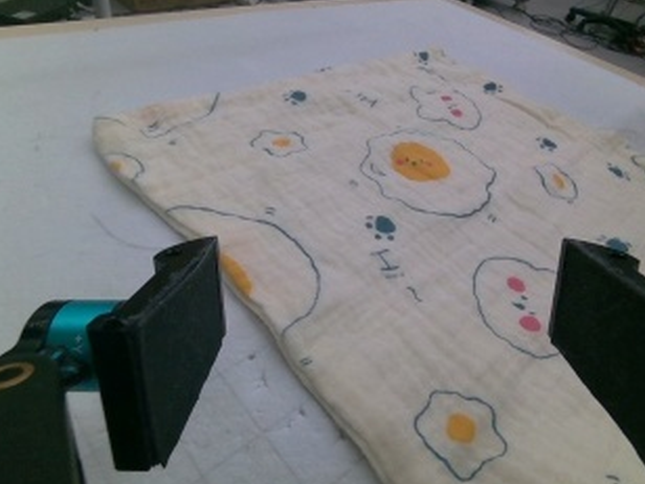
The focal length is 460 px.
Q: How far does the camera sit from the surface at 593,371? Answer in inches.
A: 3.3 in from the camera.
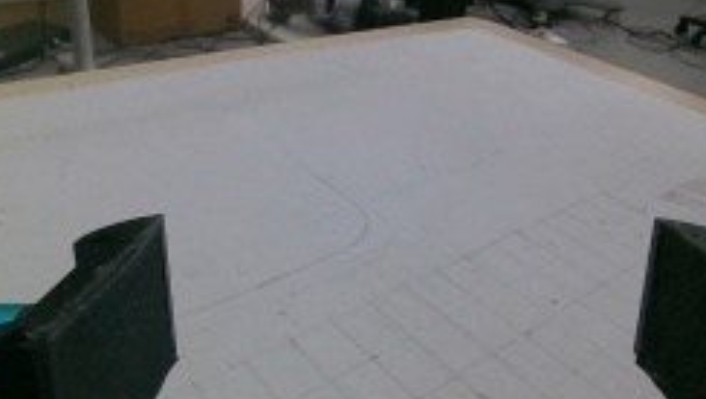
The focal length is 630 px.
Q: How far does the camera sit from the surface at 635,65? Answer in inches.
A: 110.4 in from the camera.
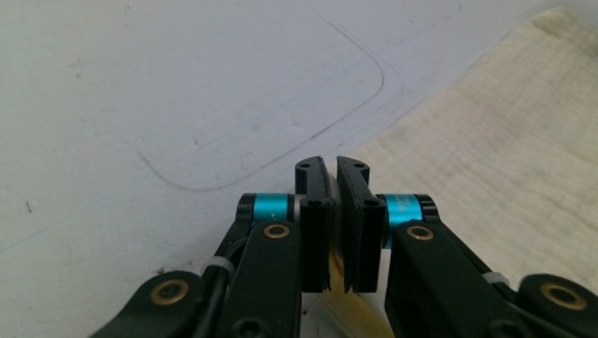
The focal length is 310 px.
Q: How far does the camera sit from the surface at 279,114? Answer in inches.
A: 6.2 in from the camera.
